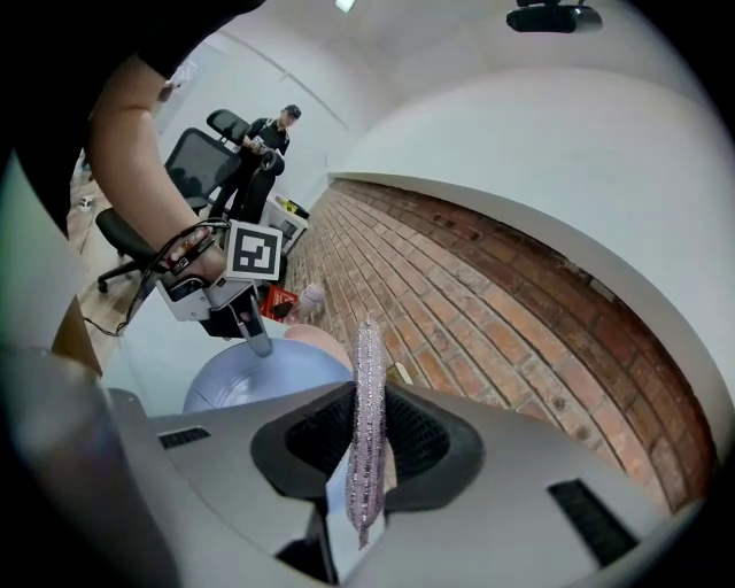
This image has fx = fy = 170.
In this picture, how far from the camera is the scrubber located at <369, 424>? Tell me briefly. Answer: 90 millimeters or so.
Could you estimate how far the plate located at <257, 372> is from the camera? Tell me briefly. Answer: Roughly 238 millimeters from the viewpoint.
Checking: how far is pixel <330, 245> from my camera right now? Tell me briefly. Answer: Depth: 1186 millimeters.
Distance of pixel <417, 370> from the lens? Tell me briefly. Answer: 428 millimeters from the camera.
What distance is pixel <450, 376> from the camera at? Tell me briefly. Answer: Roughly 369 millimeters from the viewpoint.
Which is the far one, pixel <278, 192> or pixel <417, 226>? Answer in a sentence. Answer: The farther one is pixel <278, 192>.
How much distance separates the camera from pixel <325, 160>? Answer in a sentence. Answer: Pixel <325, 160> sits about 2143 millimeters away.
